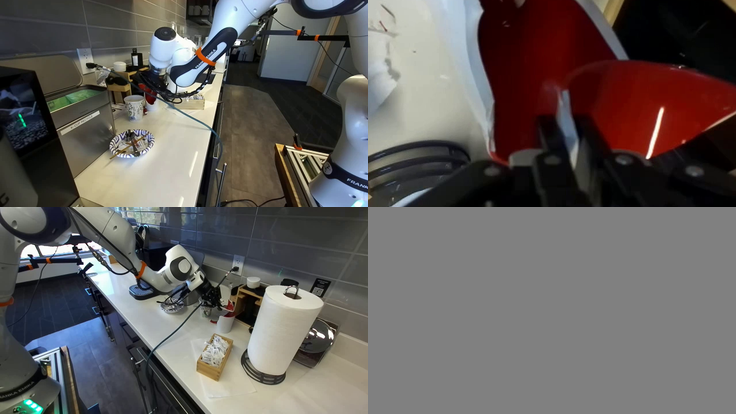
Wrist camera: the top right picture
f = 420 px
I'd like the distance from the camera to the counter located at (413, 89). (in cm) around 30 cm
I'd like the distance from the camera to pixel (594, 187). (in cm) around 14 cm
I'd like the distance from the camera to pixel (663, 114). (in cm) around 19 cm
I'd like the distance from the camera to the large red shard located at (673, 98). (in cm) around 18 cm
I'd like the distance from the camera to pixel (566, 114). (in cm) around 17 cm
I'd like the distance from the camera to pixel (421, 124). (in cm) around 34 cm
